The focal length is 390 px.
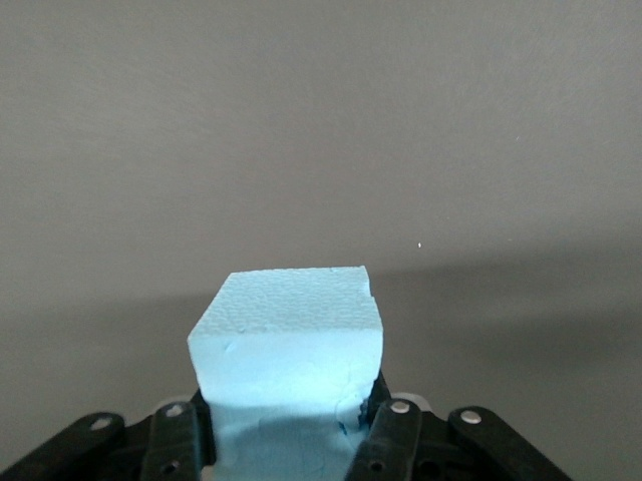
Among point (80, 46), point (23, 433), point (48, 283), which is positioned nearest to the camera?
point (80, 46)

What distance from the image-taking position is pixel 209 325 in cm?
11.9

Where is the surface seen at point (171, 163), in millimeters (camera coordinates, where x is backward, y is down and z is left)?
(-308, -64, 122)

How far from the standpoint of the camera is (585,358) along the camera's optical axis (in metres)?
0.327

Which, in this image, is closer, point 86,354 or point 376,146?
point 376,146

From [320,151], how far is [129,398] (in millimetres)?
270

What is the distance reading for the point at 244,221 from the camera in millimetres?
314

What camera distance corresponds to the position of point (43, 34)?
295 millimetres

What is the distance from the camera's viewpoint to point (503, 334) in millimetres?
325

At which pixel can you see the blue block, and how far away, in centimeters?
(286, 342), 11.2 centimeters

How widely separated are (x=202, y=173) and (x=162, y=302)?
4.46 inches

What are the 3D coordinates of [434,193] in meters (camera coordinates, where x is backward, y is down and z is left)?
(-0.307, -0.040, -0.088)

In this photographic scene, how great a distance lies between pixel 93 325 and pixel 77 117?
171mm

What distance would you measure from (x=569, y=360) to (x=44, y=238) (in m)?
0.452

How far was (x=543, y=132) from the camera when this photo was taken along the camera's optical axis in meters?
0.299

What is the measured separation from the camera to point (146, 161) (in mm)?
308

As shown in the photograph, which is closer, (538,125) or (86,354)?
(538,125)

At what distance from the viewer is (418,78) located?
0.294 metres
